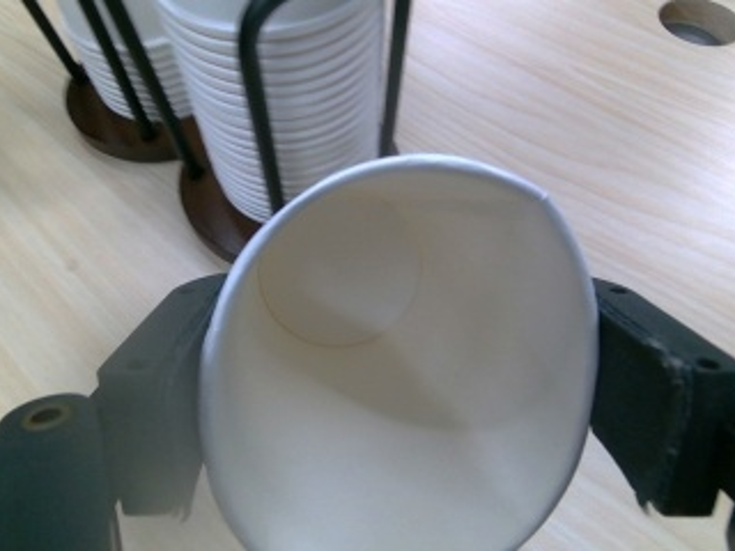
At what distance from the camera does the point at (701, 235) appear (millimeters)? No need to be exact. Spell it out.
Two hundred thirty-seven millimetres.

So how far away from us is the single paper cup at (396, 368) in this picture (millimeters)? No need to be exact. Spell it out.
One hundred thirty-two millimetres.

What's the distance from my viewpoint to the point at (331, 520) (millimeters)? No need to be exact. Spell it out.
Eighty-four millimetres.

What's the depth to the point at (517, 354) (millimeters)? No need to be exact. Spell it out.
Ninety-seven millimetres.

farther from camera: the point at (21, 65) than the point at (315, 42)?
Yep.

Find the distance between the point at (731, 138) and the camera. In millimeters, please. No need to be exact. Spell it out.
Two hundred sixty-eight millimetres.

I need to know if the point at (86, 196) is closer than 500 millimetres to the camera.
Yep.

